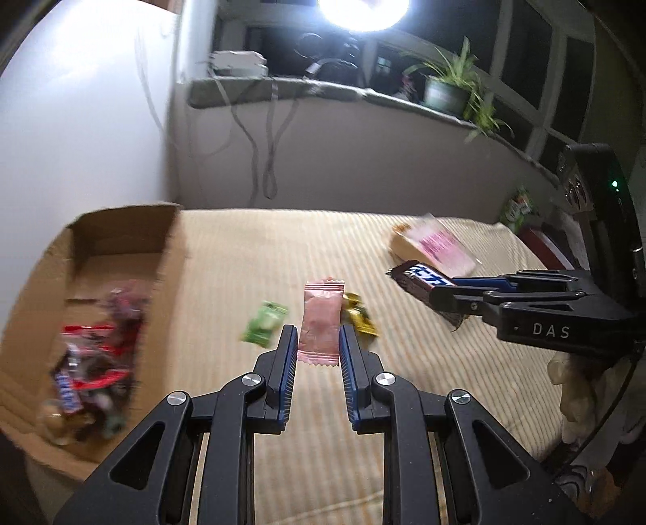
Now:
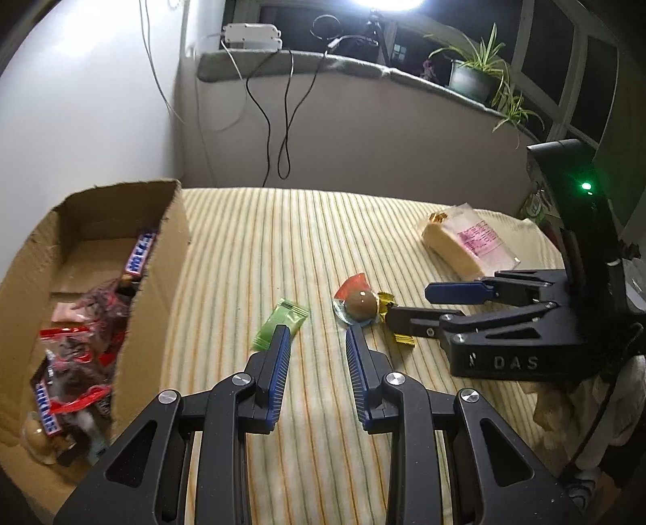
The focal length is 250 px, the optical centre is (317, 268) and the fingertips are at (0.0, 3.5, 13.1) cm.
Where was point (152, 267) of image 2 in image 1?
[157, 278]
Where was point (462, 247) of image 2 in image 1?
[423, 253]
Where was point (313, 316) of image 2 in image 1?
[291, 314]
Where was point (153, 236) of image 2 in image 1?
[156, 252]
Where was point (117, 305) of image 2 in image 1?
[131, 308]
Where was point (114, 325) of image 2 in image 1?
[128, 325]
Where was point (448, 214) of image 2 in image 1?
[411, 224]
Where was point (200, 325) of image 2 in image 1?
[198, 326]
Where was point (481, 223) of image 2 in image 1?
[443, 230]
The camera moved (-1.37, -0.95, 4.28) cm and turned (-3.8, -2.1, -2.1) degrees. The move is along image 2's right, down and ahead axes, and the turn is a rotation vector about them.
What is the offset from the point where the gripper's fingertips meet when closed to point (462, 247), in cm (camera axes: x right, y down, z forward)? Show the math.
In image 1: (423, 253)
Lens distortion: too large to triangulate
Estimated depth: about 22.7 cm
Right of the camera: about 15.1 cm
Down from the camera: about -2.2 cm
Offset = (right, down, depth) - fingertips = (15.1, -2.2, 22.7) - (0.0, 3.5, 13.1) = (15.1, -5.7, 9.6) cm
Would the fingertips close on that exact spot? no
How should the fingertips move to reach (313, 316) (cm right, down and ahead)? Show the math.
In image 1: (291, 314)
Lens distortion: small
Corrected for the turn = (291, 314) rotated by (3.8, 2.1, 2.1) degrees = (299, 296)
Shift in y = 296 - 316 = -20 px
Pixels from centre = 296 - 268 = 28 px
Depth = (focal length * move down - pixels from centre * move ahead) / shift = (250 * (-0.95) - 28 * 4.28) / (-20) = (-237.5 - 119.84) / (-20) = -357.34 / (-20) = 17.9 cm
Right of the camera = (x - centre x) * depth / focal length = (313 - 317) * 17.9 / 250 = -0.3 cm
Down from the camera = (y - centre y) * depth / focal length = (316 - 268) * 17.9 / 250 = 3.4 cm
Offset = (right, down, depth) - fingertips = (-0.3, 3.4, 17.9) - (0.0, 3.5, 13.1) = (-0.3, -0.1, 4.8) cm
Would the fingertips close on that exact spot? no
